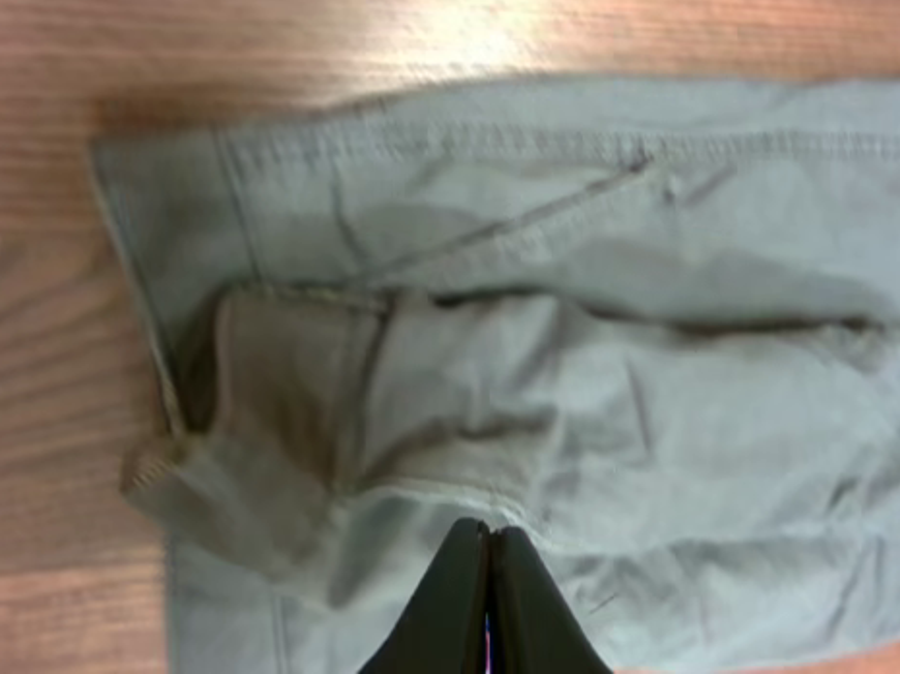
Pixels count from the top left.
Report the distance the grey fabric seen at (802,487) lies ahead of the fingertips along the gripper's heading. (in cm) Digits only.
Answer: 13
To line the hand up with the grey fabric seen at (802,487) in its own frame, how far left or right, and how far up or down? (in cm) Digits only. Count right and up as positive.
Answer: [13, -10]
